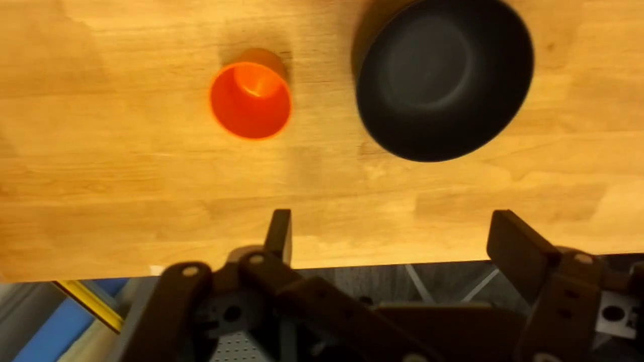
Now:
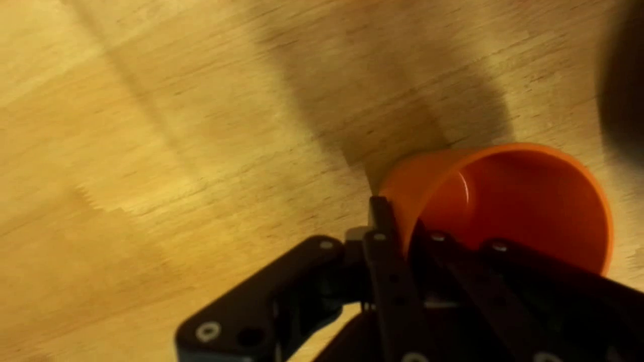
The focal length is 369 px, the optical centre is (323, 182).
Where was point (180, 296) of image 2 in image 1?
[105, 94]
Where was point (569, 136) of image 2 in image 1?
[338, 68]
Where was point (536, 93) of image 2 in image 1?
[326, 40]
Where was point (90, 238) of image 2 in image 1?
[56, 35]
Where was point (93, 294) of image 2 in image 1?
[44, 74]
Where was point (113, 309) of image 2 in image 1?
[54, 90]
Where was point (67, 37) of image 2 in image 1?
out of view
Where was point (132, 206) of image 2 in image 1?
[93, 23]
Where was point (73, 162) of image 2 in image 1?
out of view
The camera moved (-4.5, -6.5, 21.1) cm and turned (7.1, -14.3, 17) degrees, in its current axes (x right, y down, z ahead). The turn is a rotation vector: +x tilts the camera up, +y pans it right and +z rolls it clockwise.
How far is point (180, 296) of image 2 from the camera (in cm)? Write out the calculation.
In image 1: (105, 94)
Lens distortion: small
With the camera's turn undone = (105, 94) rotated by (-7.1, 14.3, -17) degrees = (208, 194)
Shift in y = 194 − 296 = -102 px
Pixels from centre = 194 − 182 = 12 px
Depth = (focal length × move down − pixels from centre × move ahead) ÷ shift = (369 × (-6.5) − 12 × 21.1) ÷ (-102) = (-2398.5 − 253.2) ÷ (-102) = -2651.7 ÷ (-102) = 26.0 cm
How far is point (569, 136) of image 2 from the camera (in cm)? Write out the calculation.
In image 1: (338, 68)
Lens distortion: small
With the camera's turn undone = (338, 68) rotated by (-7.1, 14.3, -17) degrees = (402, 100)
Shift in x = 402 − 569 = -167 px
Pixels from centre = 402 − 323 = 79 px
Depth = (focal length × move right − pixels from centre × move ahead) ÷ shift = (369 × (-4.5) − 79 × 21.1) ÷ (-167) = (-1660.5 − 1666.9) ÷ (-167) = -3327.4 ÷ (-167) = 19.9 cm
